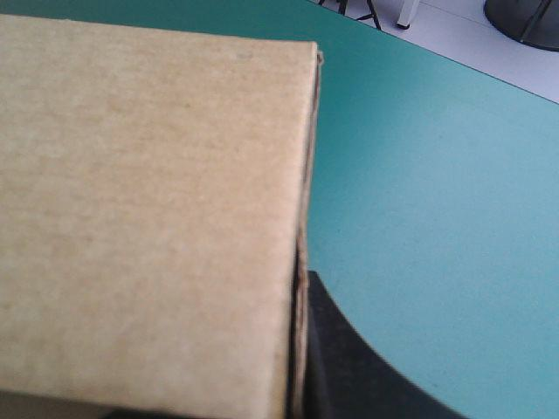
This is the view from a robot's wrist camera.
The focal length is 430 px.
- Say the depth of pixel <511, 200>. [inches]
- 13.3 in.
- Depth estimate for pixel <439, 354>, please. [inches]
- 10.3 in.
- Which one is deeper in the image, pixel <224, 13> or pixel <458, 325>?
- Pixel <224, 13>.
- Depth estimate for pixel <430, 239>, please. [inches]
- 12.2 in.
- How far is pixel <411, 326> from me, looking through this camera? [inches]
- 10.7 in.
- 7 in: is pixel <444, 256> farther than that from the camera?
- Yes.
